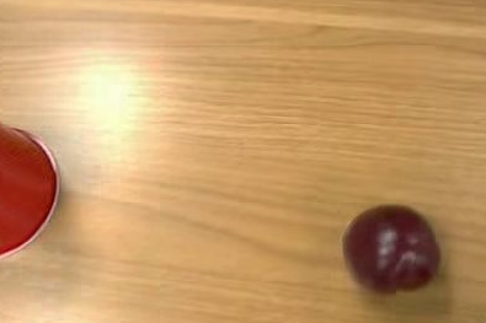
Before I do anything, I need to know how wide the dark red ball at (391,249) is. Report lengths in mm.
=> I'd put it at 52 mm.
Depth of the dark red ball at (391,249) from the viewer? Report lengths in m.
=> I'd say 0.259 m.
